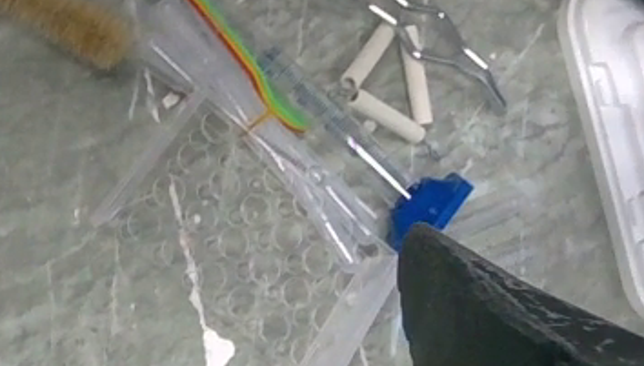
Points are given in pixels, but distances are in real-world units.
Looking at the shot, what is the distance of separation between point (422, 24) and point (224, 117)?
5.39 inches

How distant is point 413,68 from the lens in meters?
0.443

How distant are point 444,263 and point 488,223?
1.123ft

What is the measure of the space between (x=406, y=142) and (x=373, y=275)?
76mm

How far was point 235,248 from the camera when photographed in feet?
1.275

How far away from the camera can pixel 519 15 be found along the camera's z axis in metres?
0.493

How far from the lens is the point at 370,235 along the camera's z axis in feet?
1.391

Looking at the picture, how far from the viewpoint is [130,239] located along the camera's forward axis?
366 mm

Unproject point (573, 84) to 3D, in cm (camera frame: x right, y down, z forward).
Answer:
(15.1, -6.0, 50.1)

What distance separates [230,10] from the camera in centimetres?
40.7

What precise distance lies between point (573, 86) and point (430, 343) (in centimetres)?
40.2

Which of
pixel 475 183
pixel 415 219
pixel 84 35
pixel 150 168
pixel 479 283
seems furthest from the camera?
pixel 475 183

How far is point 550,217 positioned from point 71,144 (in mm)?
279

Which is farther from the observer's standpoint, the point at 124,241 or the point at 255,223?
the point at 255,223

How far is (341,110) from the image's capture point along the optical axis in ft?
1.400

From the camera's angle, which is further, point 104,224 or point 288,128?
point 288,128

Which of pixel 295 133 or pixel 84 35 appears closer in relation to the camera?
pixel 84 35

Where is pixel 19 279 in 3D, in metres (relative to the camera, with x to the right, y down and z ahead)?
(-0.136, 0.044, 0.340)

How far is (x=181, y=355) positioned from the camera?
370 millimetres

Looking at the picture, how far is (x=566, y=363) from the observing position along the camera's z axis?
3.46 inches

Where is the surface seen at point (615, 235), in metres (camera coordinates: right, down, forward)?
(0.171, 0.030, 0.495)

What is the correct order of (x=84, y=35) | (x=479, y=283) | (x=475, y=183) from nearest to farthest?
(x=479, y=283) < (x=84, y=35) < (x=475, y=183)

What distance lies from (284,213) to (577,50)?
21.9 centimetres
